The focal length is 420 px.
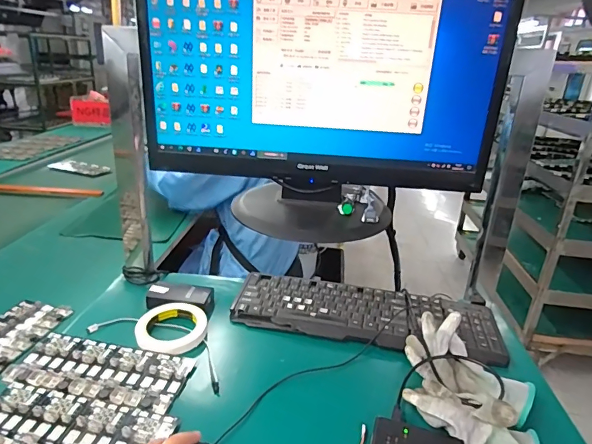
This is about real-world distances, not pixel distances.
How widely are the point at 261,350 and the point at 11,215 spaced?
3.272 ft

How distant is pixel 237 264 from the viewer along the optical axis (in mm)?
1209

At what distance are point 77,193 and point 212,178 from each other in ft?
1.55

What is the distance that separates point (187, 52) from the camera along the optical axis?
0.59 m

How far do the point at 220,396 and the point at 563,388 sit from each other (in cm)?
163.4

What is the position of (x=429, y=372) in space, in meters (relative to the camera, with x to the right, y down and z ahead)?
(0.185, 0.209, 0.586)

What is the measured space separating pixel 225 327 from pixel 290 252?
0.59 meters

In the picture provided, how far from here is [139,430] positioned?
48.1cm

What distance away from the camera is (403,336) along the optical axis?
652 mm

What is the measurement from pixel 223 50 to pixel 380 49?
0.21 m

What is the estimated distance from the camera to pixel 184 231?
1.12 m

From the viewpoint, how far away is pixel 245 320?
0.69 m

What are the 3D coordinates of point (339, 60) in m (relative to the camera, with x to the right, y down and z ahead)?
(0.060, -0.221, 0.579)

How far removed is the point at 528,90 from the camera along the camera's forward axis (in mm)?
622

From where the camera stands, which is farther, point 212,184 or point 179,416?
point 212,184

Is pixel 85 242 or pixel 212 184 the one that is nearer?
pixel 85 242

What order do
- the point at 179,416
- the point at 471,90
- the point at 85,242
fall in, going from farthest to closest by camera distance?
the point at 85,242 > the point at 471,90 > the point at 179,416

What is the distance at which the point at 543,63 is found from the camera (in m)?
0.60

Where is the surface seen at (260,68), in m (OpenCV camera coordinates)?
(-0.049, -0.215, 0.590)

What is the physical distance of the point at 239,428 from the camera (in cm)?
50.2

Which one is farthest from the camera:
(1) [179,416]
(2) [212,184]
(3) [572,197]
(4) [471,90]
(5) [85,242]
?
(3) [572,197]

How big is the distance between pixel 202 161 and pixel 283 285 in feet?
0.88

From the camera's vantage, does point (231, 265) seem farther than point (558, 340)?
No
